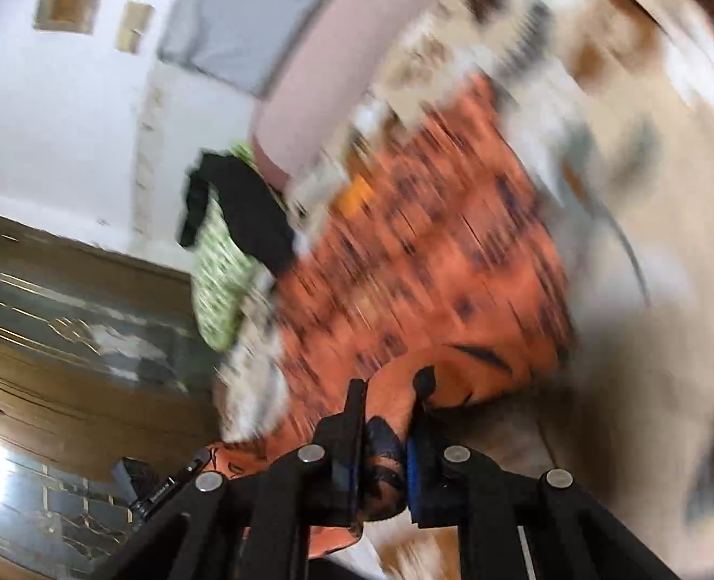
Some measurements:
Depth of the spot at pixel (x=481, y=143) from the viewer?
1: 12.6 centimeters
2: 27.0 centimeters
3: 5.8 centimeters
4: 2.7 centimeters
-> 2
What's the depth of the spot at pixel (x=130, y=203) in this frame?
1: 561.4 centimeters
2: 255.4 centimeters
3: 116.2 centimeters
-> 3
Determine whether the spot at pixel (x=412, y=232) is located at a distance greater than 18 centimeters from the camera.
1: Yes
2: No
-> 1
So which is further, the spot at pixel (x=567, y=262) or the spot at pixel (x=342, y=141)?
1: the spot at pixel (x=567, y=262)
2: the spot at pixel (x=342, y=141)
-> 2
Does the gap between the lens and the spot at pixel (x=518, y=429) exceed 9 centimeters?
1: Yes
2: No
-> 1
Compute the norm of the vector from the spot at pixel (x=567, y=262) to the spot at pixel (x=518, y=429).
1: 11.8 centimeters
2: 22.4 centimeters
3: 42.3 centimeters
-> 1
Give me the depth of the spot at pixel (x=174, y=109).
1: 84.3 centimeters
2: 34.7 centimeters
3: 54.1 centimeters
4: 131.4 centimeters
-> 1
